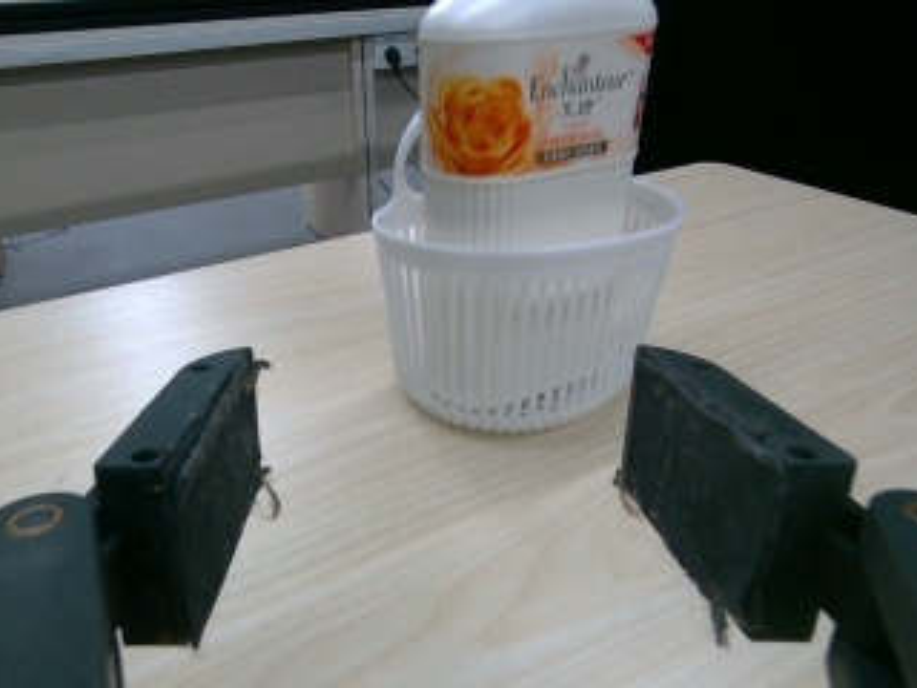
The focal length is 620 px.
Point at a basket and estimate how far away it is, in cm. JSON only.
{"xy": [514, 322], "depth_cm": 25.8}
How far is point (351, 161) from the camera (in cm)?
176.0
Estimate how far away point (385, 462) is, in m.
0.29
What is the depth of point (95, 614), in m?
0.05
